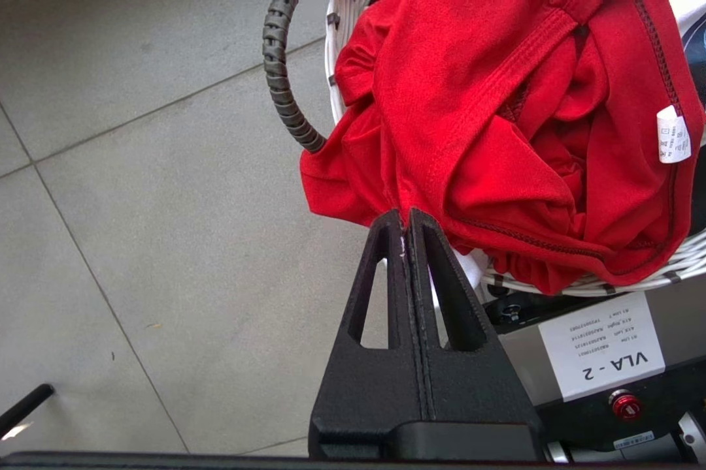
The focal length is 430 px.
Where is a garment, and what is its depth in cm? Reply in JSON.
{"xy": [506, 95], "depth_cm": 20.6}
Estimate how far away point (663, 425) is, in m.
0.44
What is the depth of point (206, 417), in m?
0.74
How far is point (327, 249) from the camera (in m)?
0.66
